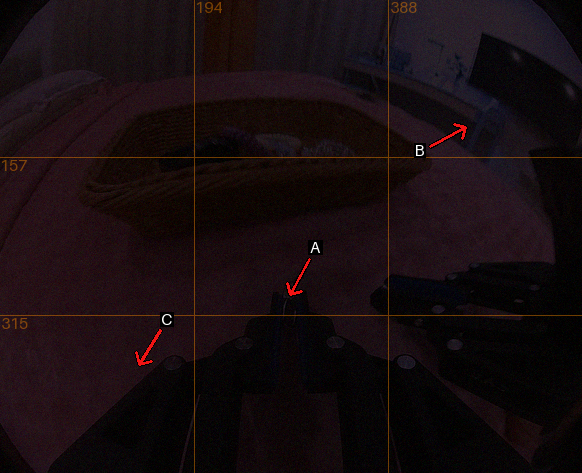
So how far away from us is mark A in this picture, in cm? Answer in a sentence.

Mark A sits about 12.6 cm away.

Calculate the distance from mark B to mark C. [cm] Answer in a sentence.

It's about 167.7 cm.

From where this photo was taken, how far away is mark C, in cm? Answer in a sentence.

I'd estimate 8.9 cm.

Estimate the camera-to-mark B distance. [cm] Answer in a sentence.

The camera is 100.0 cm from mark B.

